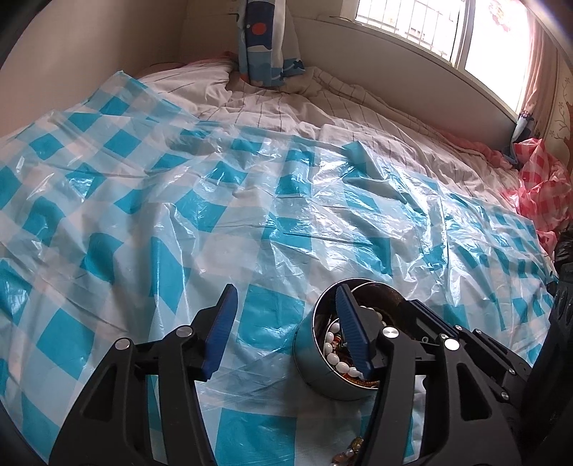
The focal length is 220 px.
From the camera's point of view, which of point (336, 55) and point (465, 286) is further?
point (336, 55)

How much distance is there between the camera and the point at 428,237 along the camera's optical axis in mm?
301

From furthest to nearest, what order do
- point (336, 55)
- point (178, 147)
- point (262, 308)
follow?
point (336, 55) > point (178, 147) > point (262, 308)

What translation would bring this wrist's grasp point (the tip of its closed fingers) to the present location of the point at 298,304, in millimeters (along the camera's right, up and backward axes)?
(13, -30, -66)

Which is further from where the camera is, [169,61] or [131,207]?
[169,61]

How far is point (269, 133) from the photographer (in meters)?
0.465

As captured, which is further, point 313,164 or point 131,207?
point 313,164

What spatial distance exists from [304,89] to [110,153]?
787mm

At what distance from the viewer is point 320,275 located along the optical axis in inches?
8.79

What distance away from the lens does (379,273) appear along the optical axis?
0.248 m

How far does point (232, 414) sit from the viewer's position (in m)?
0.116

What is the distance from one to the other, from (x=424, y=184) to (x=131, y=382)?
54.8 cm

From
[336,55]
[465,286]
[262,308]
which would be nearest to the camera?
[262,308]

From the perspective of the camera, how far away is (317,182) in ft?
1.204

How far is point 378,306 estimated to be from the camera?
18.4 cm

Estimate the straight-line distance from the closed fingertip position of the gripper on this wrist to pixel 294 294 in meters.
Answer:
0.075

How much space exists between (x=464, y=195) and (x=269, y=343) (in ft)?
2.227

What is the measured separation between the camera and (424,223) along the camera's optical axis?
0.332 metres

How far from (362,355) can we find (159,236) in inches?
7.41

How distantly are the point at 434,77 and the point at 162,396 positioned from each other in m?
1.253

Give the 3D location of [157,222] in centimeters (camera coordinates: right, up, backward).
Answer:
(-12.7, 1.1, -19.4)

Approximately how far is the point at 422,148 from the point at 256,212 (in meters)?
0.635

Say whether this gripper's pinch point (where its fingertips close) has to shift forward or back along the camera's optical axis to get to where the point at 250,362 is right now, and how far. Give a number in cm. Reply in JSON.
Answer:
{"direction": "forward", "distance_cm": 1.9}

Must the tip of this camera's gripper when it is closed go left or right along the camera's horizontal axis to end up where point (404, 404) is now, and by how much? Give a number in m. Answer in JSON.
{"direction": "right", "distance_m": 0.035}

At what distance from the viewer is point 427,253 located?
0.274m

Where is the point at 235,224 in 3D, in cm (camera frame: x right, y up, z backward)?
(-5.7, 1.0, -24.9)

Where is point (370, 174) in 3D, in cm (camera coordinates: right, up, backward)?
(17.4, 12.0, -41.5)
